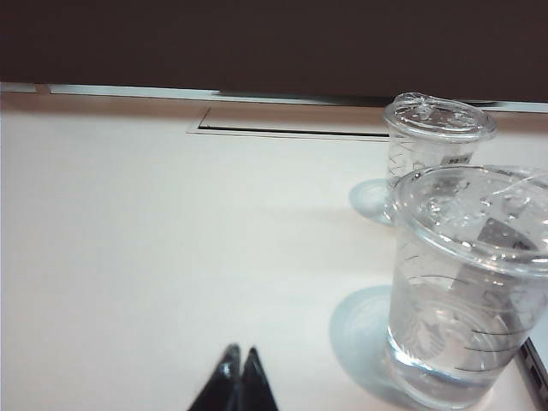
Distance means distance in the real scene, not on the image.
the point at x=304, y=214 → the point at x=356, y=127 length: 273 mm.
the point at x=275, y=379 → the point at x=259, y=159 length: 323 mm.
the point at x=65, y=47 → the point at x=446, y=149 length: 644 mm.
the point at x=304, y=214 camera depth: 412 mm.
foreground pick, the point at x=446, y=149 vs the point at x=259, y=159: The point at x=446, y=149.
camera-nearest of the point at x=275, y=379 and the point at x=356, y=127: The point at x=275, y=379.
the point at x=65, y=47 depth value: 661 mm.
range to the point at x=81, y=37: 649 mm.
